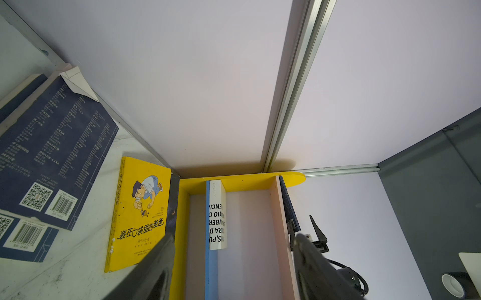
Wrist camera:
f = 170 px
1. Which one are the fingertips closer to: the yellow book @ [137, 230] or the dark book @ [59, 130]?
the dark book
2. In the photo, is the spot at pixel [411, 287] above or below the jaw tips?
below
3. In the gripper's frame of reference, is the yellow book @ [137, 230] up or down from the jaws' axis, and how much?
9.4 inches down
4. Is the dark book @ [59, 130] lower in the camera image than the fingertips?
no
